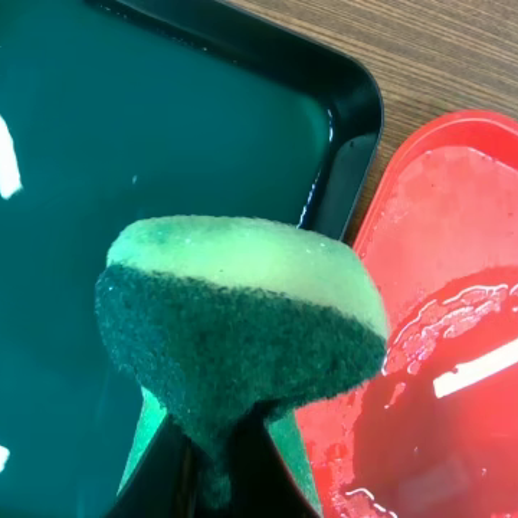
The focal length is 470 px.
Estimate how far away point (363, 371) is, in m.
0.077
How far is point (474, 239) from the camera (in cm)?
24.1
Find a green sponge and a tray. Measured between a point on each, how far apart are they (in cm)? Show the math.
Green sponge: at (241, 310), depth ≈ 7.2 cm
Tray: at (59, 120), depth ≈ 20.6 cm
Offset in the image plane ≈ 10.1 cm
Depth offset = 20.6 − 7.2 = 13.4 cm
Total distance = √(offset in the image plane² + depth offset²) = √(10.1² + 13.4²) = 16.8 cm
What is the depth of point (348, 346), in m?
0.075
